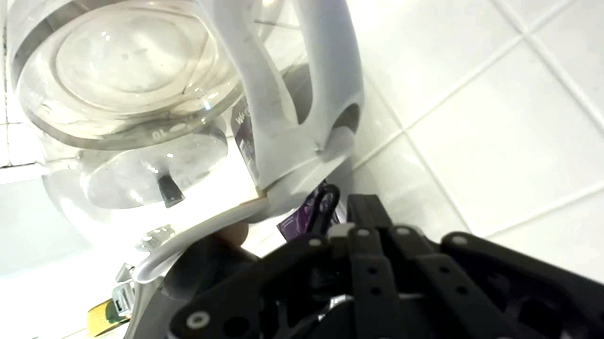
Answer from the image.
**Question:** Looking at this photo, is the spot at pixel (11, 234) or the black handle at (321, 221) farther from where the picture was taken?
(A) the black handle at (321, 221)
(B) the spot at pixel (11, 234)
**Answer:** (B)

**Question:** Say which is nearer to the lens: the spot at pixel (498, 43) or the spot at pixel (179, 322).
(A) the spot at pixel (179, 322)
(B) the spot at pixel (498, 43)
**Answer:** (A)

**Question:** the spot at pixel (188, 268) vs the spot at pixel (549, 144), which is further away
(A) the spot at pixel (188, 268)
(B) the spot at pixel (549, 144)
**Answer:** (B)

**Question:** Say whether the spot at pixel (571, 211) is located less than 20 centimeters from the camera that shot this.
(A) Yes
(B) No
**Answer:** (B)

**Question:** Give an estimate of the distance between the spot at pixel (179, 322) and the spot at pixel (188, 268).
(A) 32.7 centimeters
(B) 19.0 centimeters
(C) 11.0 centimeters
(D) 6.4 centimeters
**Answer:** (C)

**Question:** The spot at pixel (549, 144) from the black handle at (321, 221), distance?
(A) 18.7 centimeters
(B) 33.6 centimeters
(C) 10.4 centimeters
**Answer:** (A)

